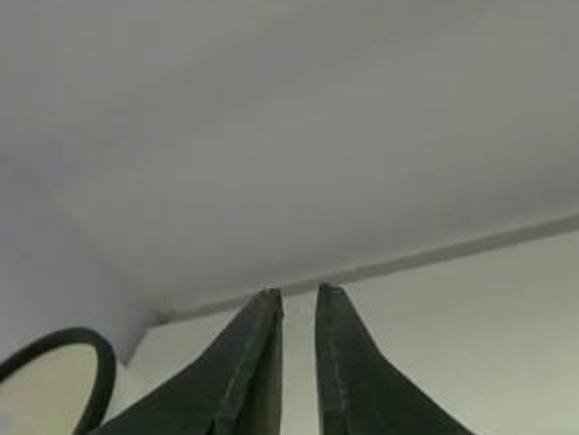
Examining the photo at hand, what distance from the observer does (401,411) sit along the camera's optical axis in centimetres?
9.4

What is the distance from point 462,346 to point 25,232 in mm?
551

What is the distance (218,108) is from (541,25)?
1.094 ft

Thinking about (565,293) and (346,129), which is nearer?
(565,293)

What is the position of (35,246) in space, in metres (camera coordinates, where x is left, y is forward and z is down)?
(0.303, 0.978, 0.035)

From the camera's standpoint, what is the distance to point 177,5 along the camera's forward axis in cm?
74.6

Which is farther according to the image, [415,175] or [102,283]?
[102,283]

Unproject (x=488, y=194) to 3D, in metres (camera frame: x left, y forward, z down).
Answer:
(-0.194, 0.772, -0.023)

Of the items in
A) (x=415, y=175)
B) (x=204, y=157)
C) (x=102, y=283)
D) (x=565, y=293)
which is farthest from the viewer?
(x=102, y=283)

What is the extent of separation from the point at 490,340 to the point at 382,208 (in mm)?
214

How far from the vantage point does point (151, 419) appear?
8.8 centimetres

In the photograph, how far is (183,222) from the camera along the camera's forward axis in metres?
0.965

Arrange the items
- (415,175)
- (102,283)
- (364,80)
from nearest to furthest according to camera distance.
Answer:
(364,80) < (415,175) < (102,283)

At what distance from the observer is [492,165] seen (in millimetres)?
746

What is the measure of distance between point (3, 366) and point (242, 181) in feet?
1.146

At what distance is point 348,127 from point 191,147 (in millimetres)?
188

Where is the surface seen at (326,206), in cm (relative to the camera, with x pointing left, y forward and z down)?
(-4.0, 86.2, -1.2)

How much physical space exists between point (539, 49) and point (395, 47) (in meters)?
0.123

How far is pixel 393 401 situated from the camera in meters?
0.097

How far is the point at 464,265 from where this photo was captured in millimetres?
762

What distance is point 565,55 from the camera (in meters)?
0.642

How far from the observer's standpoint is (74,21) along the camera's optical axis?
802 millimetres

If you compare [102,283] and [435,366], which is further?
[102,283]
